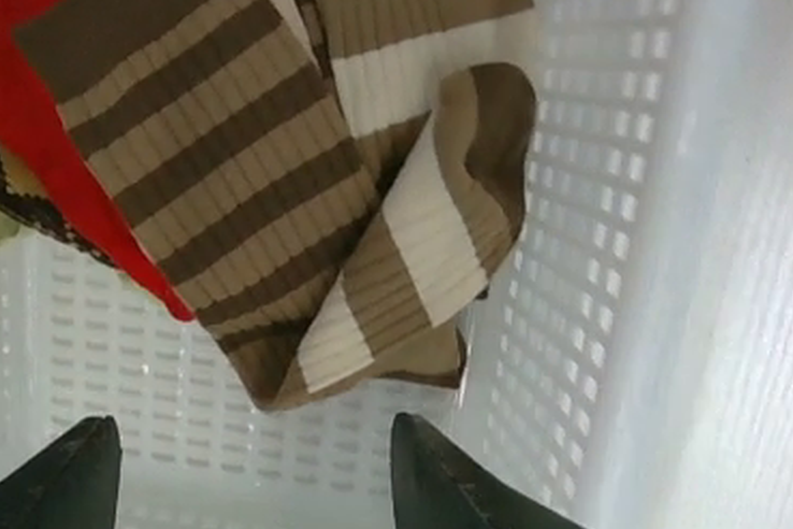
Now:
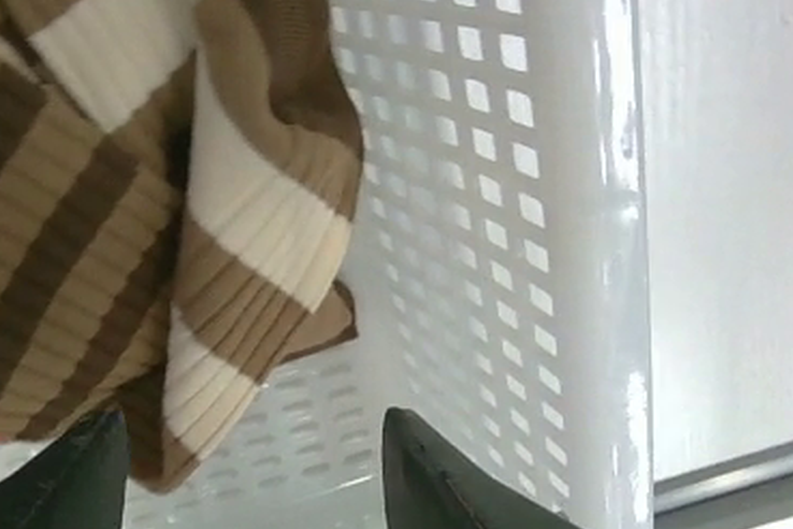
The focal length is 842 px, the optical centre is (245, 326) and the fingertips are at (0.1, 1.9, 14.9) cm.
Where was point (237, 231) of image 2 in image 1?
[407, 233]
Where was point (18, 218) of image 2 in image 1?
[273, 160]
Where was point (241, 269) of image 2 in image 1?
[398, 261]
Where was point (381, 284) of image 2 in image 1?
[492, 351]
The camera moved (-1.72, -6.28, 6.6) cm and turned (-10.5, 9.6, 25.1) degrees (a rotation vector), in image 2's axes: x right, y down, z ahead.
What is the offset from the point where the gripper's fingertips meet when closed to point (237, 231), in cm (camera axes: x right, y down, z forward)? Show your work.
Match in image 1: (407, 233)
Lens distortion: small
With the camera's turn undone = (407, 233) rotated by (10.5, -9.6, -25.1) degrees = (182, 47)
Parallax in y = 47 − 231 = -184 px
Pixels from centre = 47 − 326 = -279 px
Depth = (focal length × move down − pixels from centre × move ahead) ÷ parallax = (842 × (-6.28) − (-279) × 6.6) ÷ (-184) = (-5287.76 − (-1841.4)) ÷ (-184) = -3446.36 ÷ (-184) = 18.7 cm
Right of the camera = (x − centre x) × depth ÷ focal length = (237 − 245) × 18.7 ÷ 842 = -0.2 cm
Down from the camera = (y − centre y) × depth ÷ focal length = (231 − 326) × 18.7 ÷ 842 = -2.1 cm
Offset = (right, down, depth) − fingertips = (-0.2, -2.1, 18.7) − (0.1, 1.9, 14.9) = (-0.3, -4.0, 3.8) cm
If I closed now, would that point be between the fingertips? no
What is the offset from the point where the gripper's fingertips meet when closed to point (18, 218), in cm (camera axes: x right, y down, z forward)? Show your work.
Match in image 1: (273, 160)
Lens distortion: small
With the camera's turn undone = (273, 160) rotated by (10.5, -9.6, -25.1) degrees = (19, 28)
Parallax in y = 28 − 218 = -190 px
Pixels from centre = 28 − 326 = -298 px
Depth = (focal length × move down − pixels from centre × move ahead) ÷ parallax = (842 × (-6.28) − (-298) × 6.6) ÷ (-190) = (-5287.76 − (-1966.8)) ÷ (-190) = -3320.96 ÷ (-190) = 17.5 cm
Right of the camera = (x − centre x) × depth ÷ focal length = (18 − 245) × 17.5 ÷ 842 = -4.7 cm
Down from the camera = (y − centre y) × depth ÷ focal length = (218 − 326) × 17.5 ÷ 842 = -2.2 cm
Offset = (right, down, depth) − fingertips = (-4.7, -2.2, 17.5) − (0.1, 1.9, 14.9) = (-4.8, -4.1, 2.6) cm
If I closed now, would that point be between the fingertips? no
